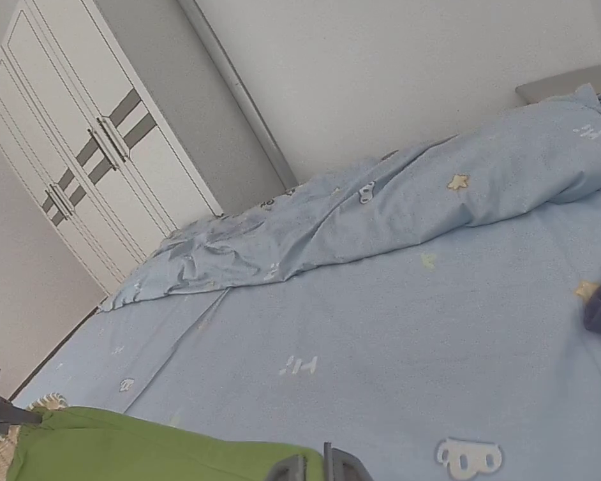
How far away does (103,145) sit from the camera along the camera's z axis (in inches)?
57.35

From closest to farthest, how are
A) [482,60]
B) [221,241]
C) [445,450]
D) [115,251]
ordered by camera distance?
[445,450] < [221,241] < [482,60] < [115,251]

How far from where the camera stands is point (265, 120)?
1.68m

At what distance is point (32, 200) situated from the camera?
211.0 centimetres

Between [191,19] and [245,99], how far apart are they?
499 mm

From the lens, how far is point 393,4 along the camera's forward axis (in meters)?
1.18

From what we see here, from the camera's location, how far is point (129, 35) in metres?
1.18

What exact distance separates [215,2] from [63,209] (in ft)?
5.05

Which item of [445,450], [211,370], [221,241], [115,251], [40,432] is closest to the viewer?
[445,450]

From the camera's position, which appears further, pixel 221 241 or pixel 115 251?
pixel 115 251

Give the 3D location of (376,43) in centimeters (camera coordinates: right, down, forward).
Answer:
(31.1, -83.4, 128.9)

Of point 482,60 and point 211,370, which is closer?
point 211,370

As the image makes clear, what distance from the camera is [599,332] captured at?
0.22 metres

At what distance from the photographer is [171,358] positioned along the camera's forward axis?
56.0 centimetres

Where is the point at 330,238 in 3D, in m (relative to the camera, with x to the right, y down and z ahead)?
(0.053, -0.004, 0.590)

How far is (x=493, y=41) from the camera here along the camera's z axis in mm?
1093

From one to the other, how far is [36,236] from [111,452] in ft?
8.97

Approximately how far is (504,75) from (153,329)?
1.51 metres

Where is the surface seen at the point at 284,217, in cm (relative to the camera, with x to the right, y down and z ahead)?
(-3.7, -5.3, 75.5)

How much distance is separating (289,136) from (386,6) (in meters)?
0.76

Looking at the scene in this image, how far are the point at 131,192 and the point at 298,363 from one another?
58.93 inches

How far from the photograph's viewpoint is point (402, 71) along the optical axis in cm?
130.6

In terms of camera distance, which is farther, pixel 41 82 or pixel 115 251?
pixel 115 251
